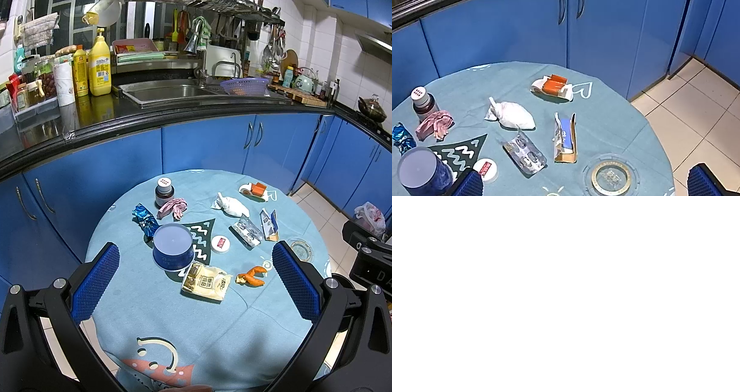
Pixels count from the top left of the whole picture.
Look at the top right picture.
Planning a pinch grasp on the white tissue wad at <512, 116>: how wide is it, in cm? 4.6
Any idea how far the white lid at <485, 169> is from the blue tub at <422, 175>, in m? 0.097
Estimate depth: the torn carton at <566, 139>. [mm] 405
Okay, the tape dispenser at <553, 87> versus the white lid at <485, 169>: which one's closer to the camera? white lid
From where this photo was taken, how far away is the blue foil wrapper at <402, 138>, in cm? 35.4
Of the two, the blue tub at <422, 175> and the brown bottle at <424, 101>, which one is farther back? brown bottle
